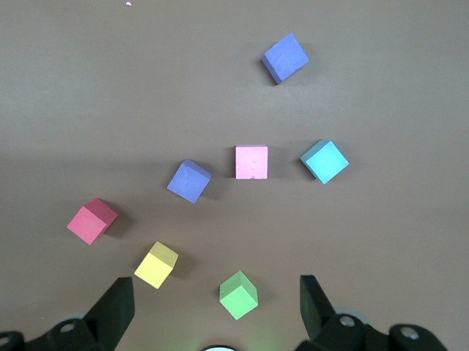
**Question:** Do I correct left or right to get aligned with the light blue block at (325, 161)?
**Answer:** right

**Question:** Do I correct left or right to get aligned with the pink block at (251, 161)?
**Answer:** right

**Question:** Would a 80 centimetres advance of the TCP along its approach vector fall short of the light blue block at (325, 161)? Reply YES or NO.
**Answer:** NO

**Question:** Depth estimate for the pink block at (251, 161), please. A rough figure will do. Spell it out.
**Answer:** fifty-three centimetres

